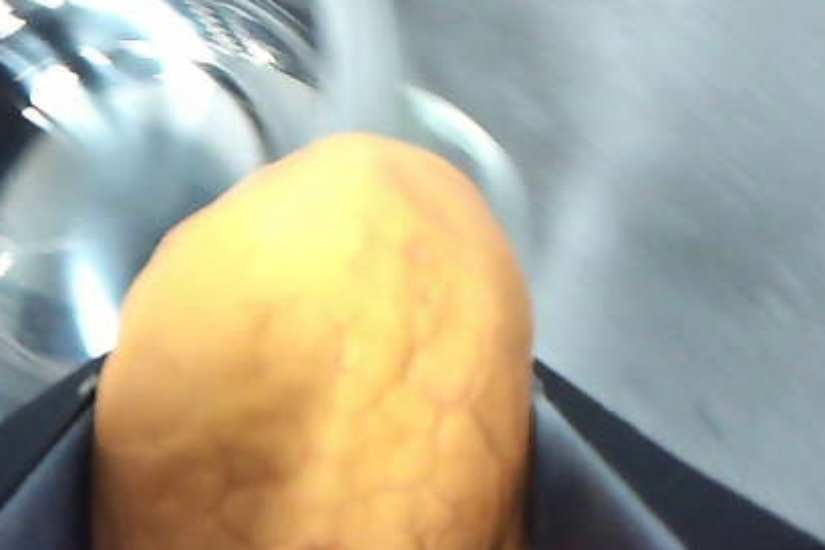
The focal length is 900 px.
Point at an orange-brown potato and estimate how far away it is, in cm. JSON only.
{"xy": [312, 397], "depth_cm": 8.7}
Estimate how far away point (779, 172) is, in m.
0.337
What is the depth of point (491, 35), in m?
0.383
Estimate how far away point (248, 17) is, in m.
0.322
